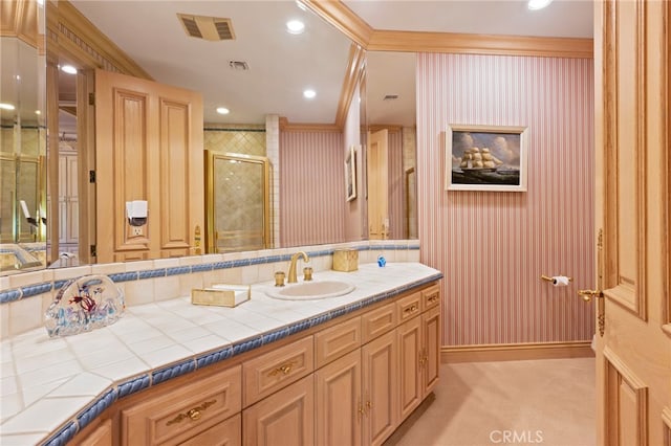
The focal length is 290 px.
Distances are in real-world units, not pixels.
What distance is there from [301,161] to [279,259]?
0.66 meters

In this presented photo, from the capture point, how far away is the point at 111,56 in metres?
1.27

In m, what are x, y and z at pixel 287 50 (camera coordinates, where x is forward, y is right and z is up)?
(1.76, -0.29, 1.04)

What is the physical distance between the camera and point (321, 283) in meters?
1.72

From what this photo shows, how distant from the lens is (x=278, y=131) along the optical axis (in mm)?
1783

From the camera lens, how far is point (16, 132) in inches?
39.9

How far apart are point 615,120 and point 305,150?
5.01ft

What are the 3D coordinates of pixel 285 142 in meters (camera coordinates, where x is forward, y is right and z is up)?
(1.83, -0.31, 0.50)

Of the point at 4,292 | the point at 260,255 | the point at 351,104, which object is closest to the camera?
the point at 4,292

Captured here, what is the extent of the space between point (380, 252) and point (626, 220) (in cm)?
169

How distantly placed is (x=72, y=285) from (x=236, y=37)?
139 cm

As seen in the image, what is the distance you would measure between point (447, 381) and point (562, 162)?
2.06 metres

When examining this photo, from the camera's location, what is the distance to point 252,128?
5.41 feet

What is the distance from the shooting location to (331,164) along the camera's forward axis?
2.12m

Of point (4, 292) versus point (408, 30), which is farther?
point (408, 30)

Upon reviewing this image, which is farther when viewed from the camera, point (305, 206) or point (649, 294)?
point (305, 206)

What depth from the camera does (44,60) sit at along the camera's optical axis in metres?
1.10

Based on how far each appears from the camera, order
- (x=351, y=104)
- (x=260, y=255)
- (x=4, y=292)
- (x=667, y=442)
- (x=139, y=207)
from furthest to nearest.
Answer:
(x=351, y=104)
(x=260, y=255)
(x=139, y=207)
(x=4, y=292)
(x=667, y=442)

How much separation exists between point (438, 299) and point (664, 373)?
1.36m

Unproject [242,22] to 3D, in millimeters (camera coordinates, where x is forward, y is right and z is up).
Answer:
(1584, -503, 1088)

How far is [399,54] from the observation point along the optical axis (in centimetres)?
240

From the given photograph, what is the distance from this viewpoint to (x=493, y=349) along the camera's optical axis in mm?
2479

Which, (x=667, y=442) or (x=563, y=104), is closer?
(x=667, y=442)
